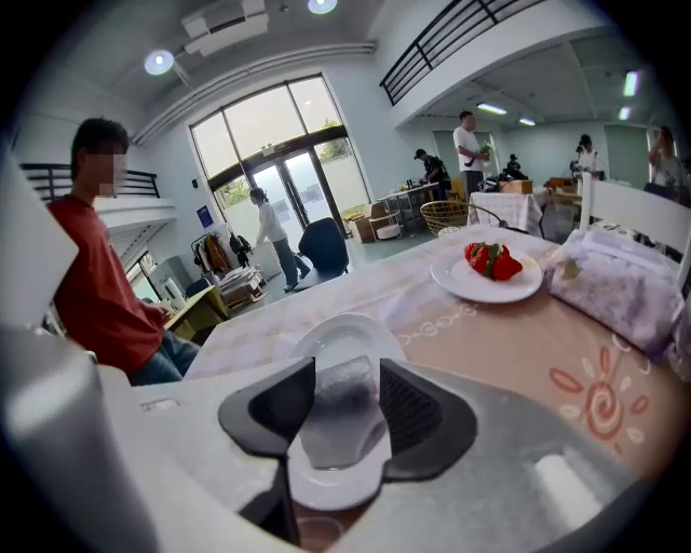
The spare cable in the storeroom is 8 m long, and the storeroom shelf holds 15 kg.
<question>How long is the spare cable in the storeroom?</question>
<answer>8 m</answer>
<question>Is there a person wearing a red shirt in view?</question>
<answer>Yes</answer>
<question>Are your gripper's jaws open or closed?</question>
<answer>Partly open, around an object</answer>
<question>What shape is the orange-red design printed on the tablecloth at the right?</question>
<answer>A spiral sun</answer>
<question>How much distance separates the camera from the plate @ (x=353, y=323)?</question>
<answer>Somewhere near 17.7 cm.</answer>
